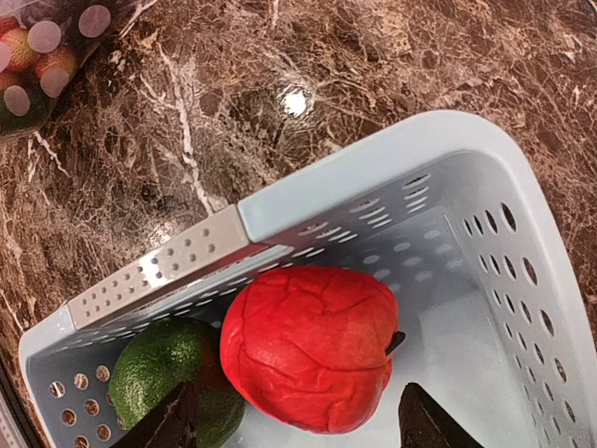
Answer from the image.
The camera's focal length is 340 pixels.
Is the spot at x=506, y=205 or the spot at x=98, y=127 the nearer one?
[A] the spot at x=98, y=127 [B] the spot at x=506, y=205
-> B
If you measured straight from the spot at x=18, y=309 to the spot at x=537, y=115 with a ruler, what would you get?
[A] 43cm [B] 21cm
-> A
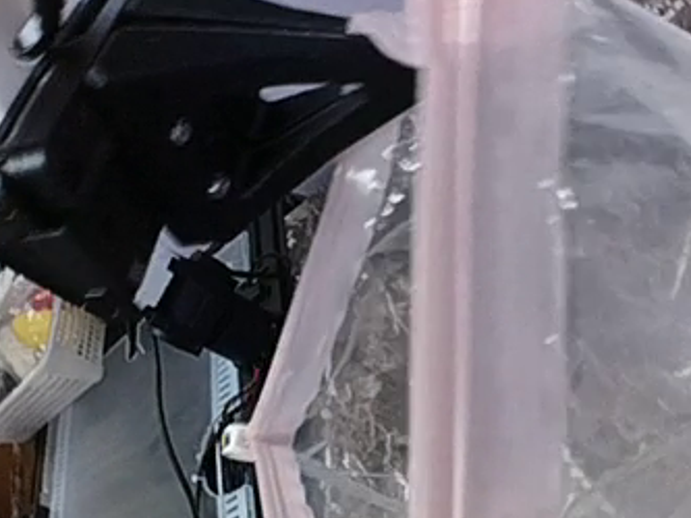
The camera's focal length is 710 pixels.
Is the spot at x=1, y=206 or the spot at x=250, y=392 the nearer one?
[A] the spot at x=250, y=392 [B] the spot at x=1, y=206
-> B
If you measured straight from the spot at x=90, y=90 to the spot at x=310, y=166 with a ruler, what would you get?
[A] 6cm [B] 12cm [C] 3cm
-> A
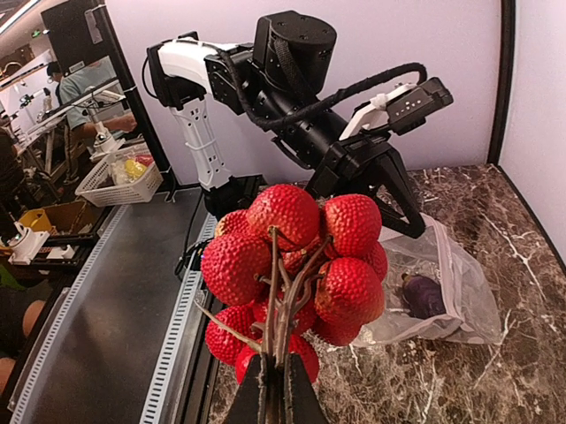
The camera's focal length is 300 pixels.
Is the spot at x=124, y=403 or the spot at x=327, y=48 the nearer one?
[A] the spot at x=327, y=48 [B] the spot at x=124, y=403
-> A
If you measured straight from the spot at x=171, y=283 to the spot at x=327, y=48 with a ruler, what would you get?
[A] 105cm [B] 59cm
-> B
